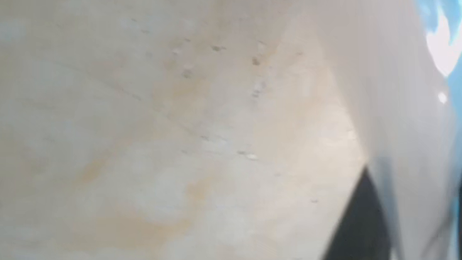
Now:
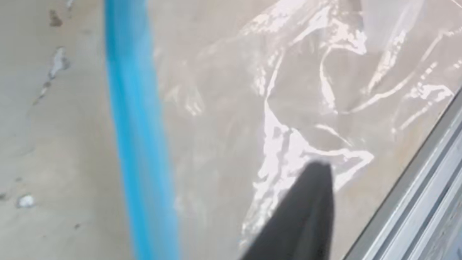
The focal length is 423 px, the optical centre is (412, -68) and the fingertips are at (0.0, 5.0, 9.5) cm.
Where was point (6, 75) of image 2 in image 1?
[236, 91]
